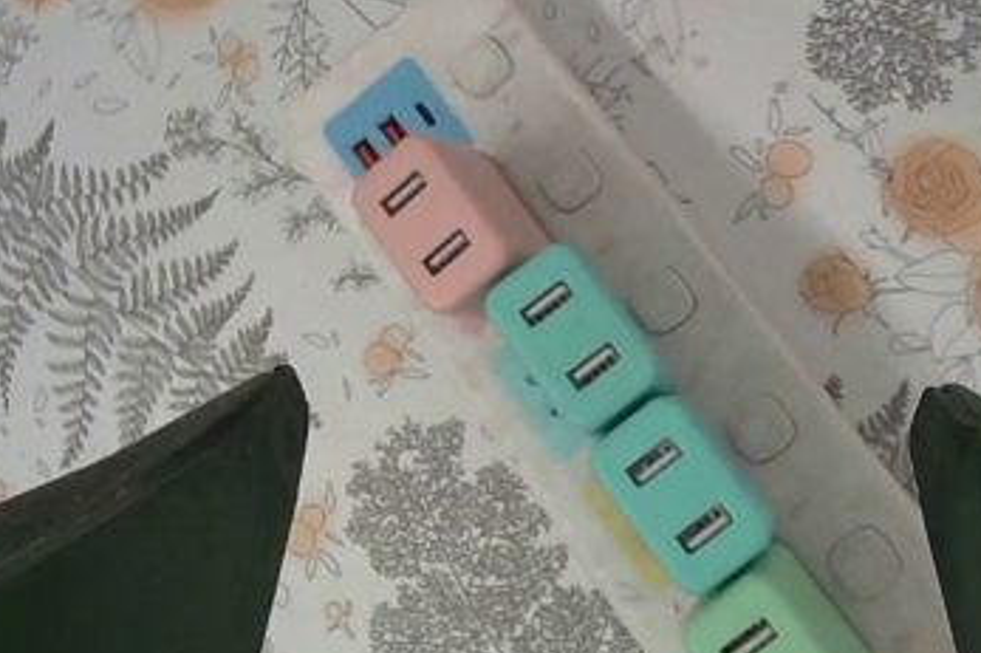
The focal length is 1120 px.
Facing the lens head-on, would the white socket strip be off to your right or left?
left
Reading the photo right to left like a line of Arabic text, do you come to the white socket strip before or after the photo's centre?
before
Is 'go left' good advice for getting the gripper to the pink plug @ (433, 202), judging by the camera view?
yes
In the camera's view, shifting the gripper which way, left or right, would narrow the sideways gap to the pink plug?
left
If you read the image row by row starting at the top edge, which of the white socket strip or the pink plug comes up first?
the pink plug
